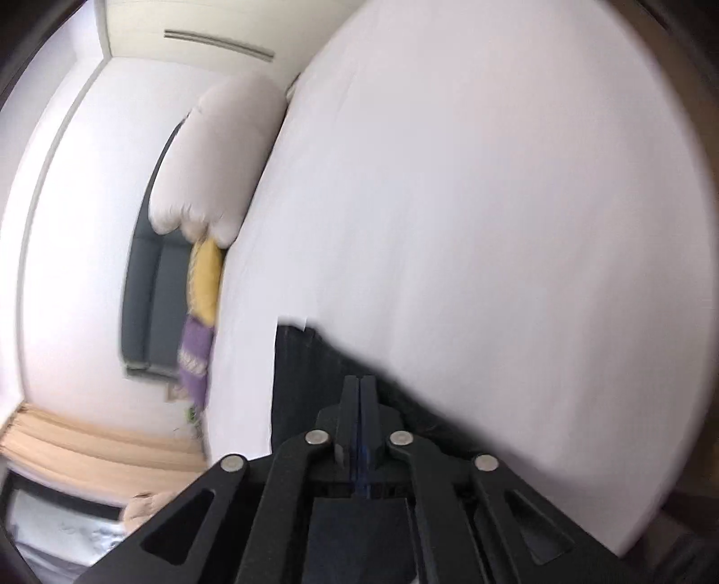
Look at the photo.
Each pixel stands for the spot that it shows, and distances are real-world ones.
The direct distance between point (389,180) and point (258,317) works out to 30.2 cm.
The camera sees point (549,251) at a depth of 7.6 cm.
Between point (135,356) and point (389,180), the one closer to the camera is point (389,180).
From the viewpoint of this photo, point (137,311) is 142.6 cm away.
